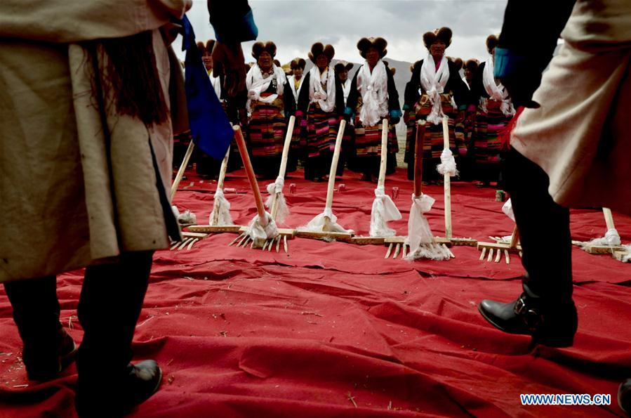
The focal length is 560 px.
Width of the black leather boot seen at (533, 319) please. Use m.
about 0.13 m
